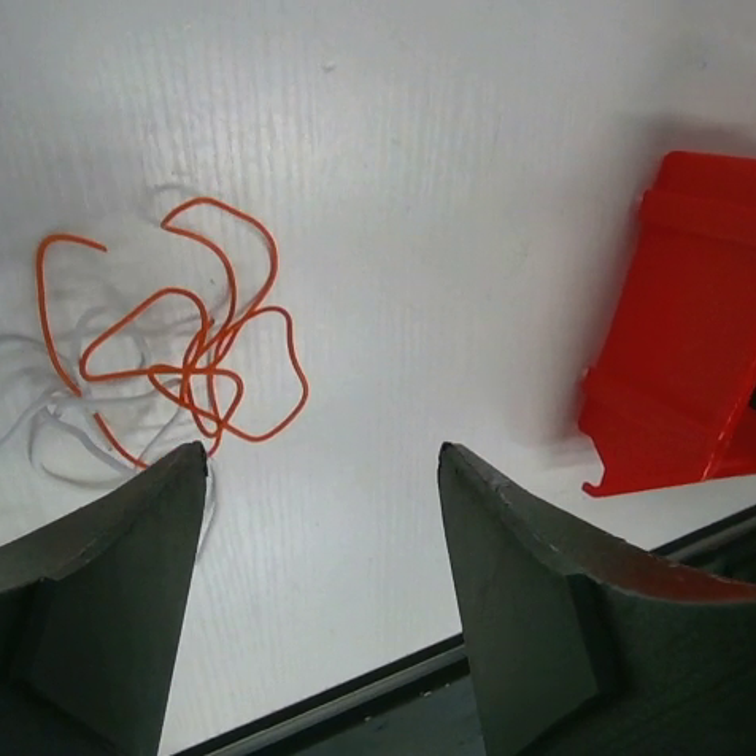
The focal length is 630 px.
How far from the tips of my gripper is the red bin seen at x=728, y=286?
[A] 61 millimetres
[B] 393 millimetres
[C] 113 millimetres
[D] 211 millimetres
D
